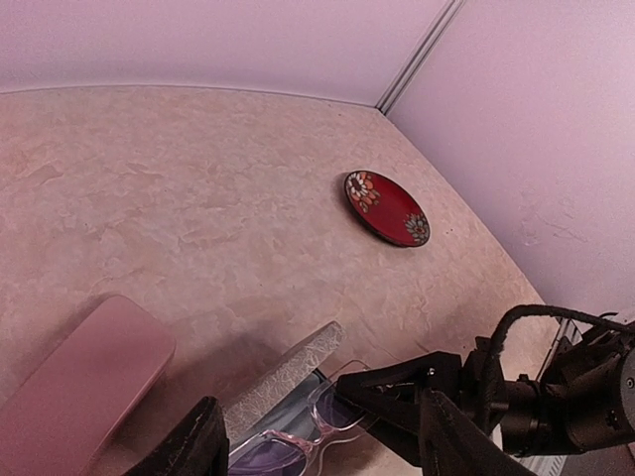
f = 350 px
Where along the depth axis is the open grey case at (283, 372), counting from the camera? 21.0 centimeters
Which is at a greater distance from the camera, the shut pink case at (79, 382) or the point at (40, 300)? The point at (40, 300)
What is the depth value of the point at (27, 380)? 16.3 centimeters
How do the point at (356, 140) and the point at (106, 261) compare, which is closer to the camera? The point at (106, 261)
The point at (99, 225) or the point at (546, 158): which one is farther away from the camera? The point at (546, 158)
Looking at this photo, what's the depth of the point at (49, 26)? 32.0 centimeters
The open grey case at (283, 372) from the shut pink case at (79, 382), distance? 14.1 centimeters
